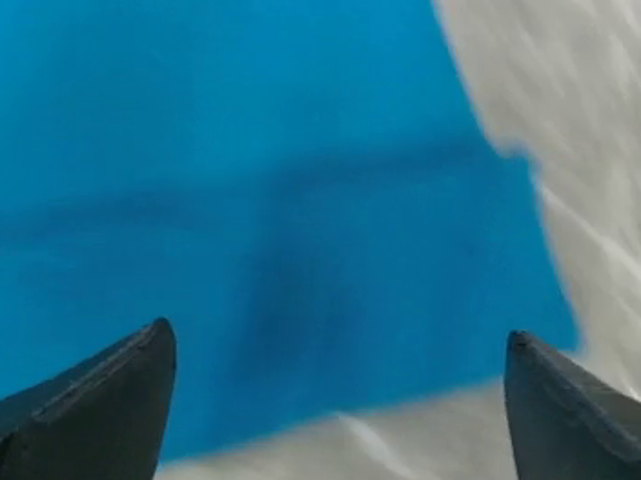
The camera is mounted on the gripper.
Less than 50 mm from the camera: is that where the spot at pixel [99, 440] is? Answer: No.
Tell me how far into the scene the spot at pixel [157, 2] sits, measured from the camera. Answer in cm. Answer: 30 cm.
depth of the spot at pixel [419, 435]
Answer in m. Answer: 0.27 m.
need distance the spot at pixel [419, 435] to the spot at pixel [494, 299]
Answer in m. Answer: 0.06 m.
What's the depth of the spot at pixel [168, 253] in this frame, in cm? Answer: 28 cm.
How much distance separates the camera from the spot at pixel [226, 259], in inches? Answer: 11 in.
